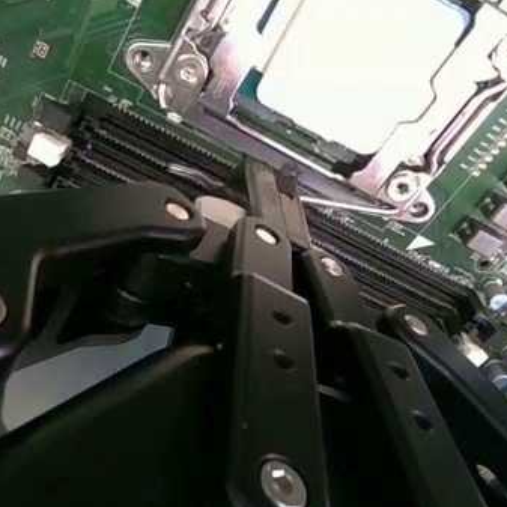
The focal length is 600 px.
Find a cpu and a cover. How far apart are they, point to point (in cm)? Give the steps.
Cpu: pixel (364, 42), depth ~ 14.8 cm
Cover: pixel (229, 11), depth ~ 14.8 cm
Difference across the image ~ 3.5 cm
Depth difference = 14.8 - 14.8 = 0.0 cm
Total distance = sqrt(difference across the image**2 + depth difference**2) = sqrt(3.5**2 + 0.0**2) = 3.5 cm
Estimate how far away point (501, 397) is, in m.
0.106
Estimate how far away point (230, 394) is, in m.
0.073
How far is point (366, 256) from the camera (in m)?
0.190
